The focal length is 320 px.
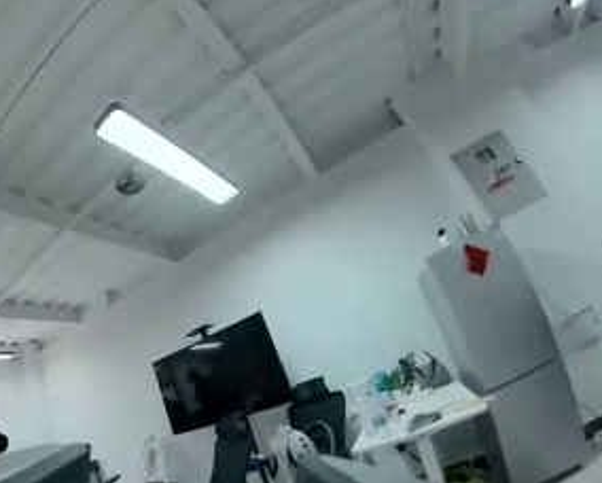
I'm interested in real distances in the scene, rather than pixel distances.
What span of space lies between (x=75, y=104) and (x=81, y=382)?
3.911 m

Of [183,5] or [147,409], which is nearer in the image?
[183,5]

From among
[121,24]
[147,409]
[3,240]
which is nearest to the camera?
[121,24]

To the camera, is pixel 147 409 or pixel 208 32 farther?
pixel 147 409

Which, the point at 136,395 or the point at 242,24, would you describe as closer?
the point at 242,24

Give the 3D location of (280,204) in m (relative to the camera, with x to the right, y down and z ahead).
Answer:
(-0.225, -0.435, 3.817)

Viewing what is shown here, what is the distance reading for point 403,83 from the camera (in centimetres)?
341.1

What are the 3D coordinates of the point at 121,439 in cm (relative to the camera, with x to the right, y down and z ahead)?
(-221.7, 260.8, 321.6)

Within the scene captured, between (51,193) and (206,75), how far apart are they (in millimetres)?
1779

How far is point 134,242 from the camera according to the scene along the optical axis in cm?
336.8

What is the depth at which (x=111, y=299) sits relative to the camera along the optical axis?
400.2cm

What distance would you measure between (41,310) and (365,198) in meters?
4.627

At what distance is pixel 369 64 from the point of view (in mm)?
3032

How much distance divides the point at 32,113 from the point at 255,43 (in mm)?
1767

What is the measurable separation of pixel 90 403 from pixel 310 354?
3.273m

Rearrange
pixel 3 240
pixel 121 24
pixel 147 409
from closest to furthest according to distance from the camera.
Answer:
pixel 121 24 → pixel 3 240 → pixel 147 409

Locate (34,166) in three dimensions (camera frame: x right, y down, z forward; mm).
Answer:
(-2170, -742, 2097)

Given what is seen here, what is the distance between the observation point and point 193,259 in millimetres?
3864

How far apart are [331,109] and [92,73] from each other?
7.361 feet

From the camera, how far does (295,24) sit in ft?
7.614

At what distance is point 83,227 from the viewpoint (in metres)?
2.766

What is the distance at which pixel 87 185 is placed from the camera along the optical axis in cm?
255.9

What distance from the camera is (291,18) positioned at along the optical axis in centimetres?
231.4
